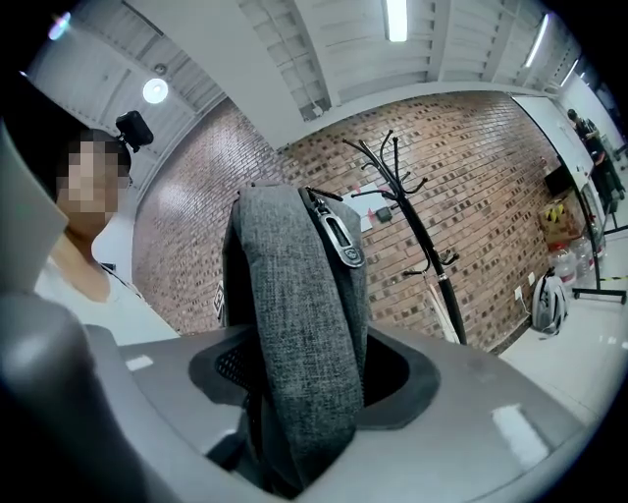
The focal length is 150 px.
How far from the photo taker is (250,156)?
4.718ft

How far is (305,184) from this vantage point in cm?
117.7

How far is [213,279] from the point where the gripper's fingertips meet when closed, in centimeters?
165.5

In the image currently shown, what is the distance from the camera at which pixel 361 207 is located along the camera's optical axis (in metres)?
1.02

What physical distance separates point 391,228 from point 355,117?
1.15m

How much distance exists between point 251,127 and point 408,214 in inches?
84.33

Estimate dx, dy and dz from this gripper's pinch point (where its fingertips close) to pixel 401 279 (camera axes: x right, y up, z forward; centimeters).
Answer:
(58.0, -14.7, 77.4)

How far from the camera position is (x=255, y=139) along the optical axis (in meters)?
1.47

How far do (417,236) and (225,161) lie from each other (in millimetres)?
2170

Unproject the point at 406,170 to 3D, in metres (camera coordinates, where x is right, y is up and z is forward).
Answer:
(0.702, 0.597, 0.943)

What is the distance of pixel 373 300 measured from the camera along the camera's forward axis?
3.016 ft

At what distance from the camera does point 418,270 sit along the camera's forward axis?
33.58 inches

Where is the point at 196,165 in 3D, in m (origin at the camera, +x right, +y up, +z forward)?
(-1.894, 1.346, 1.831)

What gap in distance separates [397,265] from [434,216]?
44.1 centimetres

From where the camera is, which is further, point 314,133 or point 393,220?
point 314,133

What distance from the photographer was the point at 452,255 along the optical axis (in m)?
0.79

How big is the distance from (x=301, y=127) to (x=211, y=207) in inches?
52.48

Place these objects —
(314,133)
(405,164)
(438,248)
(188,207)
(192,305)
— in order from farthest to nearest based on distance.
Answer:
1. (188,207)
2. (192,305)
3. (314,133)
4. (405,164)
5. (438,248)

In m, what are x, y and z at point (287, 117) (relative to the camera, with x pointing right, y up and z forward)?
(-0.241, 1.163, 1.046)

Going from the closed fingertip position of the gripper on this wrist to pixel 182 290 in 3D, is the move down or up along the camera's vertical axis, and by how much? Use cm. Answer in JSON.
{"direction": "down", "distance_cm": 49.7}

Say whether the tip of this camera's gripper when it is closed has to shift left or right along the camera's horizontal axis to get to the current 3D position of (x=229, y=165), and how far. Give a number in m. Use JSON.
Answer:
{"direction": "left", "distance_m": 1.041}

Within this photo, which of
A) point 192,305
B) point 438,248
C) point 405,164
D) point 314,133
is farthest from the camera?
point 192,305

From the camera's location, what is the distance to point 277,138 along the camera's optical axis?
3.949 feet

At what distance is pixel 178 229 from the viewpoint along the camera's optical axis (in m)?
1.74

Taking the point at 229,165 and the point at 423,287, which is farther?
the point at 229,165

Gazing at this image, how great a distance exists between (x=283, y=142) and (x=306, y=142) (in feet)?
0.80

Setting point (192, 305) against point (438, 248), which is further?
point (192, 305)
